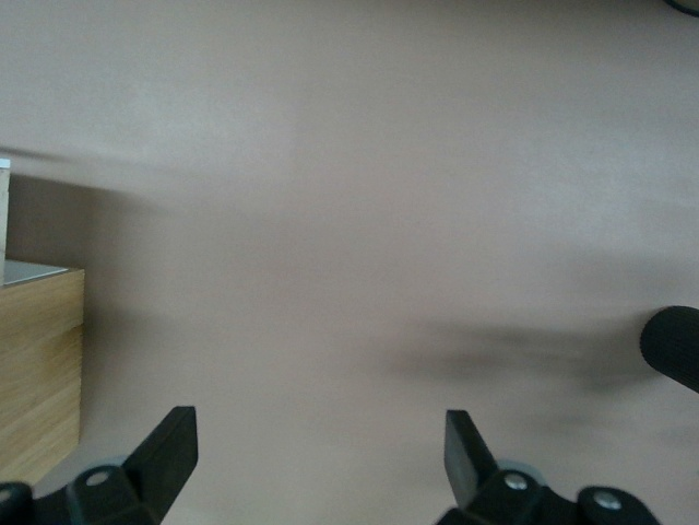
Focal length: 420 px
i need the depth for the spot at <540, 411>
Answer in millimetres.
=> 588 millimetres or so.
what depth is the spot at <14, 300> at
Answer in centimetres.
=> That's 44.1 centimetres.
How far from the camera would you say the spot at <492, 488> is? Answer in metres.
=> About 0.103 metres from the camera.
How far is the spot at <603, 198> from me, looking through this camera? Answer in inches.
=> It's roughly 21.6 inches from the lens.
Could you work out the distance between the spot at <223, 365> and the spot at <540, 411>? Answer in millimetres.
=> Somewhere around 445 millimetres.
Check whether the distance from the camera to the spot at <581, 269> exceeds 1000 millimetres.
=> no
